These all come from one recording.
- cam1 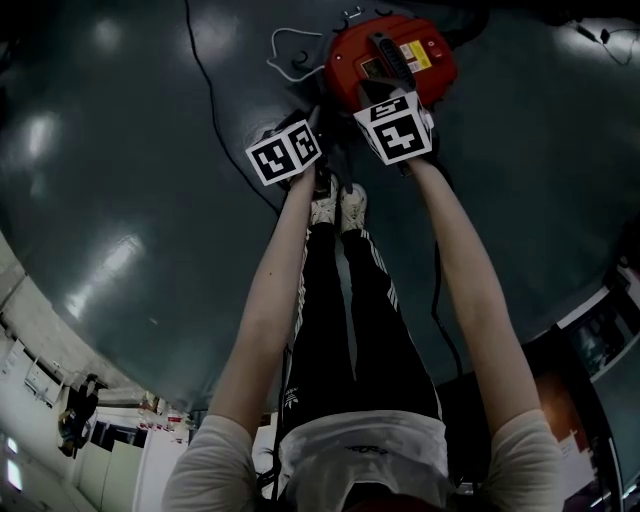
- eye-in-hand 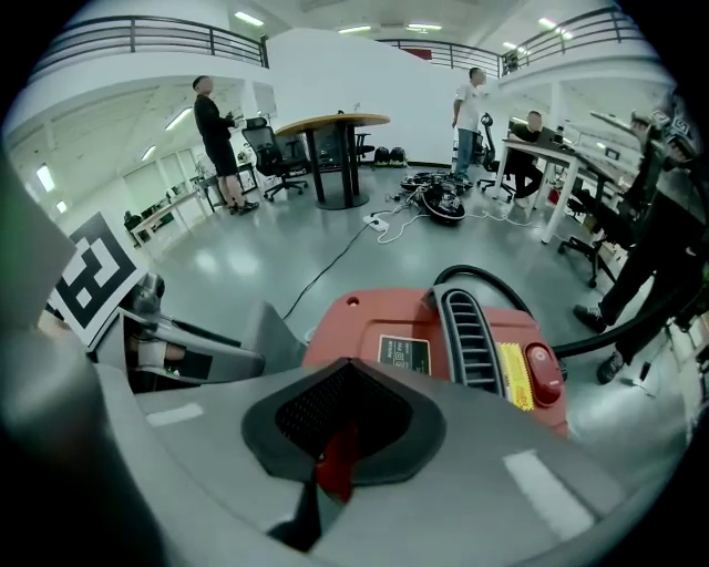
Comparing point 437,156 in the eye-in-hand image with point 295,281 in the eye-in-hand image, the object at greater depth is point 437,156 in the eye-in-hand image.
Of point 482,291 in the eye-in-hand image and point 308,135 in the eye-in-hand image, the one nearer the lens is point 482,291 in the eye-in-hand image.
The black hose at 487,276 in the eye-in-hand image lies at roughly 25 in from the camera.
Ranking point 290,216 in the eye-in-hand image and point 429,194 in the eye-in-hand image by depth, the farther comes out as point 290,216 in the eye-in-hand image.
